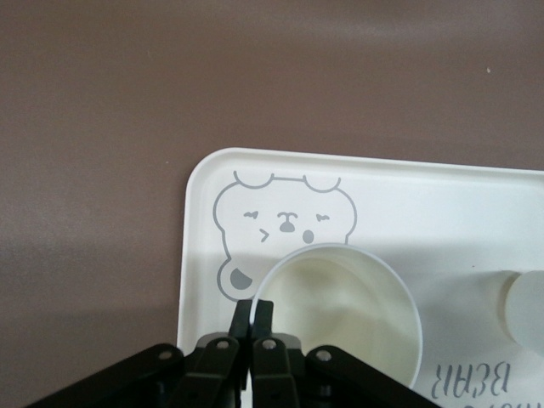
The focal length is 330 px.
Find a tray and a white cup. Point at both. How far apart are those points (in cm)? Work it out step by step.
Tray: at (457, 229), depth ≈ 25.3 cm
White cup: at (524, 305), depth ≈ 24.3 cm
Difference in the image plane ≈ 7.1 cm
Depth difference = 25.3 - 24.3 = 1.0 cm
Straight-line distance = √(difference in the image plane² + depth difference²) = √(7.1² + 1.0²) = 7.2 cm
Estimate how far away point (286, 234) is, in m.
0.232
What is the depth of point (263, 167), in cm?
23.5
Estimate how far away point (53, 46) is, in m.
0.226
